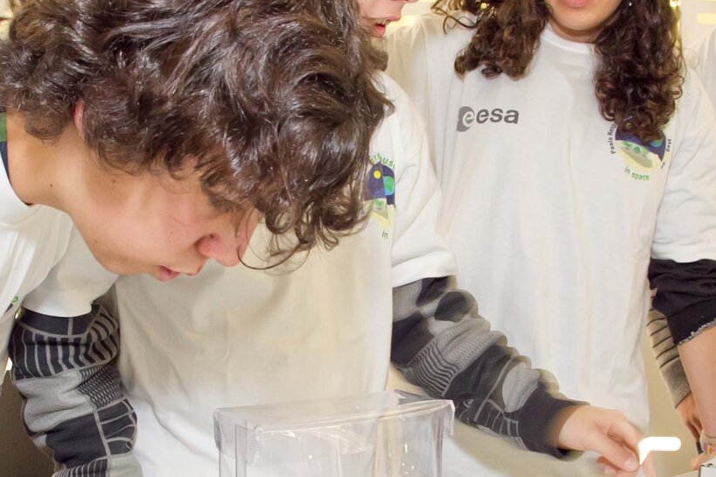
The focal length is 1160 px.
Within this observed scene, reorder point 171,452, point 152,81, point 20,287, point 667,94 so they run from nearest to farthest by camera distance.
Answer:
1. point 152,81
2. point 20,287
3. point 171,452
4. point 667,94

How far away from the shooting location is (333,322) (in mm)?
1129

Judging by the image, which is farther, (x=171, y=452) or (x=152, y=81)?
(x=171, y=452)

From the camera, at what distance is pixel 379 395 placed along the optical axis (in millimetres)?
854

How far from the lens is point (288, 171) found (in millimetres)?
677

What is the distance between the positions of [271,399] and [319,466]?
301 mm

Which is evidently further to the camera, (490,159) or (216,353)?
(490,159)

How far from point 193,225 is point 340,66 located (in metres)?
0.13

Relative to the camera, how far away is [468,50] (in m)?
1.50

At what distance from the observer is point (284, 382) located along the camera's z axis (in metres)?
1.10

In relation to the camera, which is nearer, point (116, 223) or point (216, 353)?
point (116, 223)

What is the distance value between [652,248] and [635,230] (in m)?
0.08

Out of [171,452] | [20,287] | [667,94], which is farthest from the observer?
[667,94]

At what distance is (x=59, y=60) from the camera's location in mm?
682

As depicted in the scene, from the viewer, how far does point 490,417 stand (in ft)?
3.81

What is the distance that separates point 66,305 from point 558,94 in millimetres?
737

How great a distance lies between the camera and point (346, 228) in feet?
2.49

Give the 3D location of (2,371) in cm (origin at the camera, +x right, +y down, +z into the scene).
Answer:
(-31, 12, 100)

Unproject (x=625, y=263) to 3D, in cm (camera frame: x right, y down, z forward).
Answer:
(33, 3, 144)

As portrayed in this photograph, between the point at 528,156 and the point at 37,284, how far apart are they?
2.36ft

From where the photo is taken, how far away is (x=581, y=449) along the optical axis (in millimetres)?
1091

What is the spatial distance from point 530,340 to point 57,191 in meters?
0.80

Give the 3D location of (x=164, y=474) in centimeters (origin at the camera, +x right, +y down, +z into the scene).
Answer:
(-18, 22, 108)
